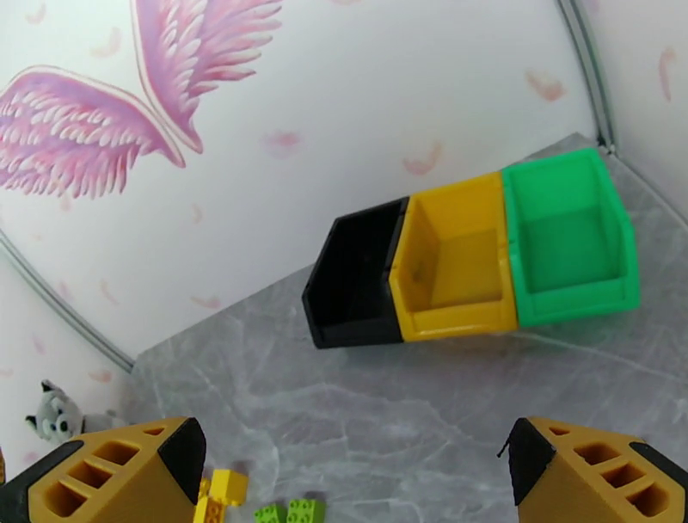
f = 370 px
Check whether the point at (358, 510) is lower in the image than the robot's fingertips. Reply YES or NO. YES
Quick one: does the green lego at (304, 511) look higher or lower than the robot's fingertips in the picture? lower
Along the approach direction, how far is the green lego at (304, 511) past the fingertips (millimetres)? 88 mm
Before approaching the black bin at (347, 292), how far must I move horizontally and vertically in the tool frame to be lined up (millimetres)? left 9 mm, then down 173 mm
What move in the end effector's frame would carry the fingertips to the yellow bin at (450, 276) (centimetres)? right 11.4 cm, then down 12.4 cm, then forward 31.4 cm
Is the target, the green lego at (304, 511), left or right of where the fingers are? left
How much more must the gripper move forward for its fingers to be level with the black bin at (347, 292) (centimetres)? 35.8 cm
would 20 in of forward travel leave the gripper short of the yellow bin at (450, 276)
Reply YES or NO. NO
